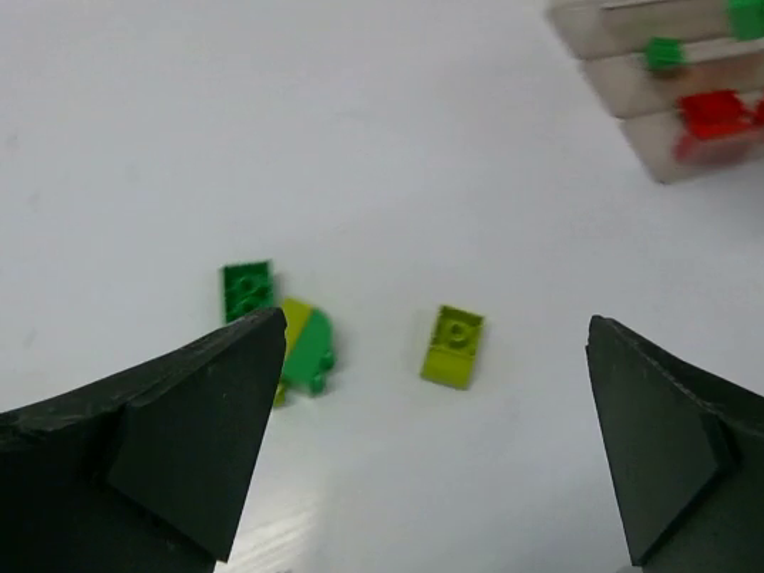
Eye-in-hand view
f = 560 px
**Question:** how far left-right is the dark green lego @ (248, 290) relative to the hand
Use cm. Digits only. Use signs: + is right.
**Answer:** -13.0

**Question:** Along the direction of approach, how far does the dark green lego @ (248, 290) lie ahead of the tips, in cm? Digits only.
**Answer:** 13.4

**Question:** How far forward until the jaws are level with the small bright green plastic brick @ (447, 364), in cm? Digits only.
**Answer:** 9.7

